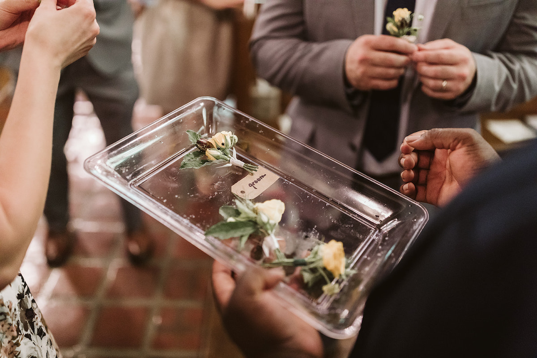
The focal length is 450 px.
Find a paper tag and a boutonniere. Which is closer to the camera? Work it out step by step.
Paper tag: at (254, 183), depth ~ 54.9 cm
Boutonniere: at (318, 266), depth ~ 47.7 cm
Comparison: 47.7 < 54.9
Closer: boutonniere
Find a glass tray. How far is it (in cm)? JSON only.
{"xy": [296, 185], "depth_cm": 56.3}
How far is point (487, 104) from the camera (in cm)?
60.4
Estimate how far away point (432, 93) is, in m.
0.604
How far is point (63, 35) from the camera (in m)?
0.501
